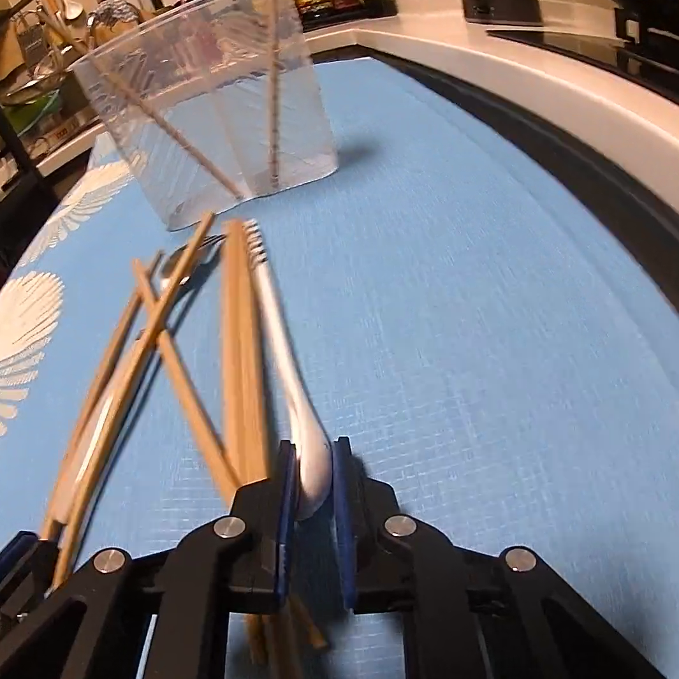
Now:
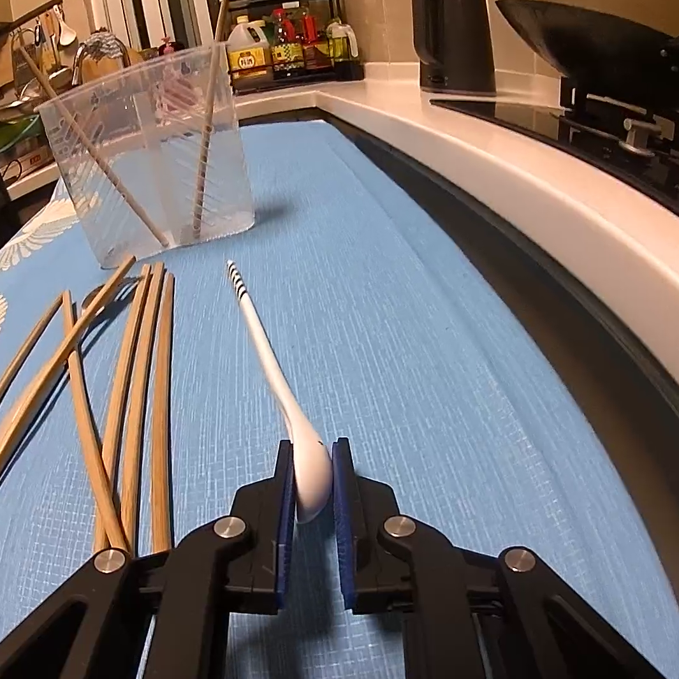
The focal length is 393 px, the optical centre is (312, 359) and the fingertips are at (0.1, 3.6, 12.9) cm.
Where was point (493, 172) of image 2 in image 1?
[581, 104]
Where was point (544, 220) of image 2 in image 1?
[648, 157]
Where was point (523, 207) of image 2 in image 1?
[623, 142]
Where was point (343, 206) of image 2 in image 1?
[434, 143]
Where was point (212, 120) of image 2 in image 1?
[280, 57]
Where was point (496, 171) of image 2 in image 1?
[584, 103]
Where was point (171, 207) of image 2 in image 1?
[243, 155]
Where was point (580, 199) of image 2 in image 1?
[676, 136]
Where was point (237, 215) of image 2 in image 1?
[319, 158]
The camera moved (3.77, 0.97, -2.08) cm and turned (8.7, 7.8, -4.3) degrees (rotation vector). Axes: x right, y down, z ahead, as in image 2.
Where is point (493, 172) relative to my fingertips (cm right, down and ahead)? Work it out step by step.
In image 1: (581, 104)
Lens distortion: too large to triangulate
Estimated depth ≈ 22.3 cm
Right of the camera ≈ 12.2 cm
Down from the camera ≈ -12.6 cm
Offset = (right, down, depth) - fingertips = (12.2, -12.6, 22.3) - (0.1, 3.6, 12.9) = (12.1, -16.2, 9.4) cm
Between the fingers? no
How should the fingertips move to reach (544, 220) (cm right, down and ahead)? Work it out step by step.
In image 1: (648, 157)
Lens distortion: too large to triangulate
Estimated depth ≈ 18.7 cm
Right of the camera ≈ 13.3 cm
Down from the camera ≈ -7.9 cm
Offset = (right, down, depth) - fingertips = (13.3, -7.9, 18.7) - (0.1, 3.6, 12.9) = (13.2, -11.5, 5.8) cm
Between the fingers? no
